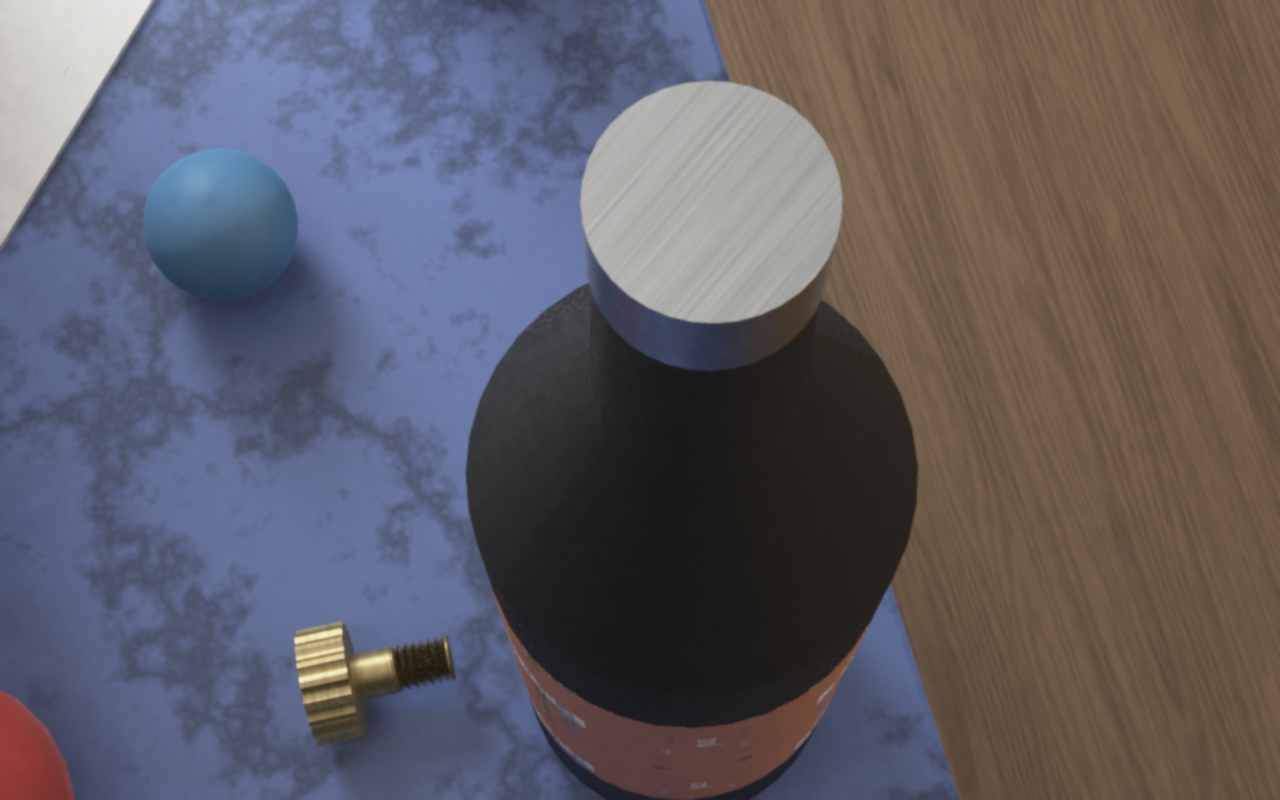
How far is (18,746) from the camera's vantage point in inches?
18.29

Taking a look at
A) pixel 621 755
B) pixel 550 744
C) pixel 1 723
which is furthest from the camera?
pixel 550 744

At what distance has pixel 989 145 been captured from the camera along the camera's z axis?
139.1 centimetres

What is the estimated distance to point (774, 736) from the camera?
1.337 feet

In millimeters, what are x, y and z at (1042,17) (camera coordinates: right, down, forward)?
(279, -265, 1420)

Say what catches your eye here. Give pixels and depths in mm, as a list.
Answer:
- bottle (692,459): 282 mm

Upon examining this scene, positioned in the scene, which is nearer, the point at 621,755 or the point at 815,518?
the point at 815,518

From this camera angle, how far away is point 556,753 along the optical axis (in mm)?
510

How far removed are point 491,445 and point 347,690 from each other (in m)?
0.177

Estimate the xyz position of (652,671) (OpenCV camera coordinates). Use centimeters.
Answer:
(0.2, 4.4, 32.9)

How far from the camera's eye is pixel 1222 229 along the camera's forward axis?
137.2 centimetres

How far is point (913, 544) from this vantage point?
4.290 ft

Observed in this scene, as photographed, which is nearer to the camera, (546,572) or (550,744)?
(546,572)

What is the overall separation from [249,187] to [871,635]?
0.195 meters

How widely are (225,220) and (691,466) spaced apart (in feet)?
0.868

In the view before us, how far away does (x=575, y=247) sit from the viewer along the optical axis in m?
0.556

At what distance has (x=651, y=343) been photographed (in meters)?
0.242

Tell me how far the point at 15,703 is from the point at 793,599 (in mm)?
236
